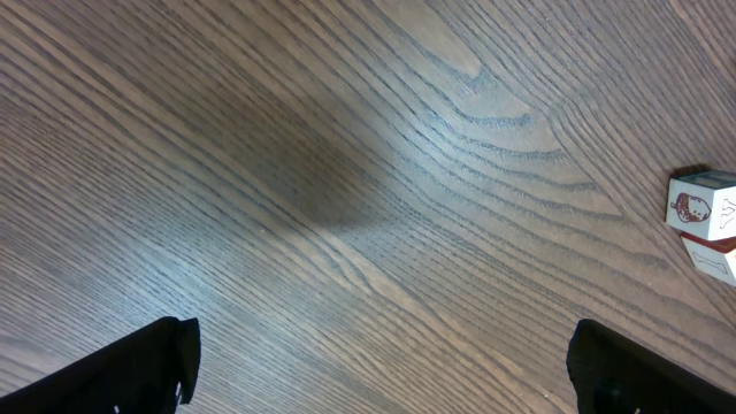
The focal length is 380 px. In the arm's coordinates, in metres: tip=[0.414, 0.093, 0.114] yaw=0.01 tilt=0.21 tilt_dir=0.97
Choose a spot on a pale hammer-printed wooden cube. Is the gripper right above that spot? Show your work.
Pale hammer-printed wooden cube: pixel (702, 200)
Where the gripper would land: (341, 206)
Offset right in the image ≈ 0.202 m
Offset up in the image ≈ 0.006 m
Image right, in the arm's axes = (cos(yaw), sin(yaw)) = (cos(0.01), sin(0.01)) = (1.000, 0.010)
Image up, in the arm's axes = (-sin(yaw), cos(yaw)) = (-0.010, 1.000)
Move = offset right × image right + offset up × image up = 0.202 × (1.000, 0.010) + 0.006 × (-0.010, 1.000) = (0.202, 0.008) m
Goal = tip + move = (0.414, 0.093) + (0.202, 0.008) = (0.616, 0.101) m
Distance to move = √(0.202² + 0.008²) = 0.202 m
Lined up (within 0.02 m)? 0.202 ≥ 0.02, so no
